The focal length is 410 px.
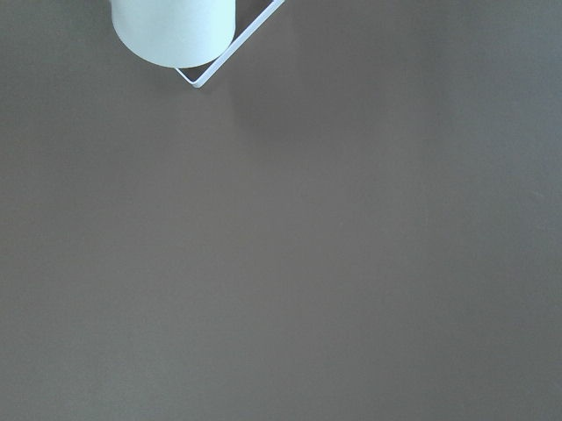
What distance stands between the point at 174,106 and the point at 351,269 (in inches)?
7.27

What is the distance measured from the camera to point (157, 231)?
12.44 inches

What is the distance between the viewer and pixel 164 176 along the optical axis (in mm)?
314

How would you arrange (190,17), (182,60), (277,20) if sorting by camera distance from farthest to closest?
(277,20) > (182,60) > (190,17)

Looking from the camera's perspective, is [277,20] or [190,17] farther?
[277,20]

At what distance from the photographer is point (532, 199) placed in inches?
12.48

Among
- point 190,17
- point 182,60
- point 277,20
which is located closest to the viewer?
point 190,17

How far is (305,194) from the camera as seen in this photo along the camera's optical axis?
31.3 cm

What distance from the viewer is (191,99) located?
31.0 cm

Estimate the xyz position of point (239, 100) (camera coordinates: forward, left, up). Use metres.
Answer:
(0.310, 0.032, 0.085)

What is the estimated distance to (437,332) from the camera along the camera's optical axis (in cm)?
32.1

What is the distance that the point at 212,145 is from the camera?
31.2 cm

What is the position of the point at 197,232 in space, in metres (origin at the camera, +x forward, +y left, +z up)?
(0.316, 0.065, -0.015)

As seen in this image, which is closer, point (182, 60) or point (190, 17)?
point (190, 17)

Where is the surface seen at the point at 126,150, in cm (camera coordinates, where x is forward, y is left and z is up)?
(31.3, 11.9, 4.8)

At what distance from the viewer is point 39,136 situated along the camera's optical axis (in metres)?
0.313

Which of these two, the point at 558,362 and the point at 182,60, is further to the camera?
the point at 558,362

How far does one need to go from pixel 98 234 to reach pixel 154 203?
0.051 meters

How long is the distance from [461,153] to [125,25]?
0.248 meters

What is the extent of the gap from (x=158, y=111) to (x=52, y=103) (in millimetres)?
82

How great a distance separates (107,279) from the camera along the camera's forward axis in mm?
319

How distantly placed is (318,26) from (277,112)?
7.1 cm

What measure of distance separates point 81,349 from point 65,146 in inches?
6.28
